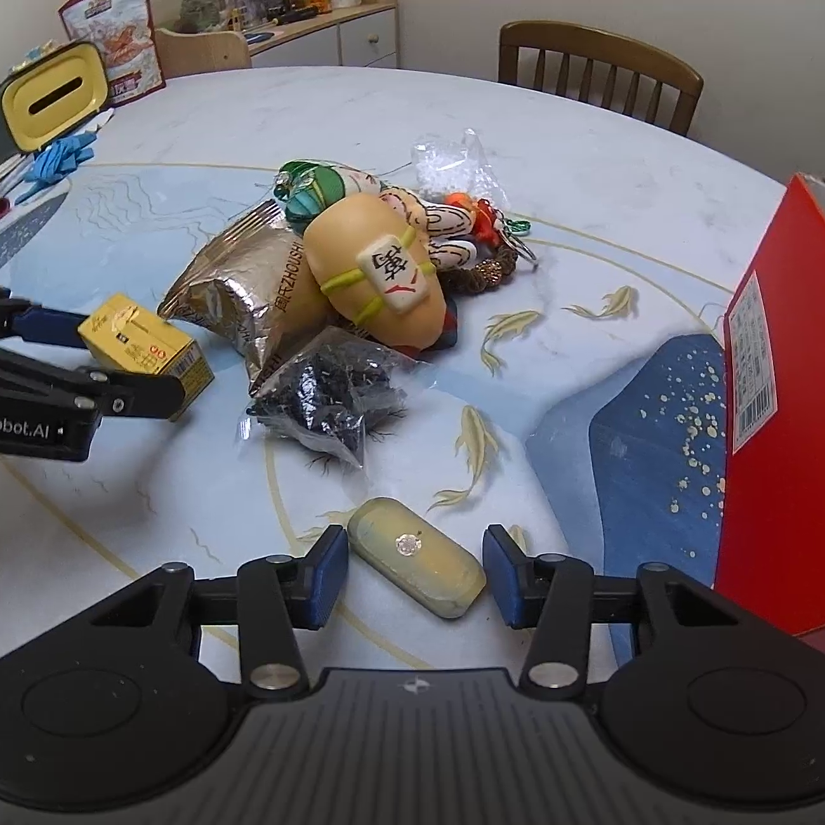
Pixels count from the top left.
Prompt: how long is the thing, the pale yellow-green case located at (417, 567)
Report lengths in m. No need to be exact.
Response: 0.05 m

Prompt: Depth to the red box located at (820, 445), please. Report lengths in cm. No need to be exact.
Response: 11 cm

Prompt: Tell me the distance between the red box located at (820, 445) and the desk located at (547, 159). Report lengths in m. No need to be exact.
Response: 0.32 m

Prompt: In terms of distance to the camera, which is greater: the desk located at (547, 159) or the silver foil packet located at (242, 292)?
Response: the desk

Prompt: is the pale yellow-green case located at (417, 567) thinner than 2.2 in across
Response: yes

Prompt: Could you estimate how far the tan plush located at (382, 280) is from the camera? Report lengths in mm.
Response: 182 mm

